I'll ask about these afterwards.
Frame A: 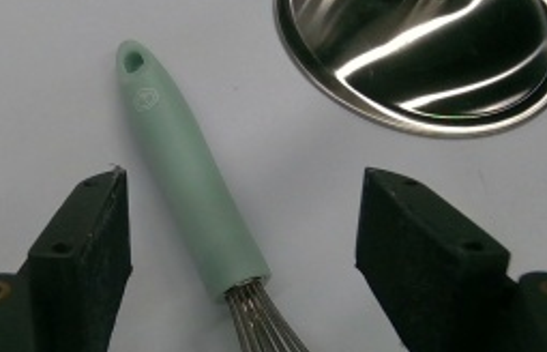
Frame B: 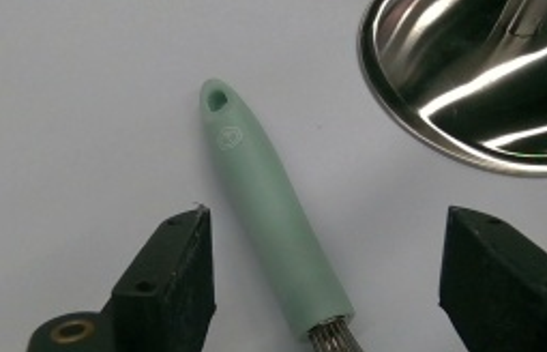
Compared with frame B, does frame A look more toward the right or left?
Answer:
right
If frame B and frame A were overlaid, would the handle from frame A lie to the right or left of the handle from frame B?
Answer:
left
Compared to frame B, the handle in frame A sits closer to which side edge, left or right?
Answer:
left
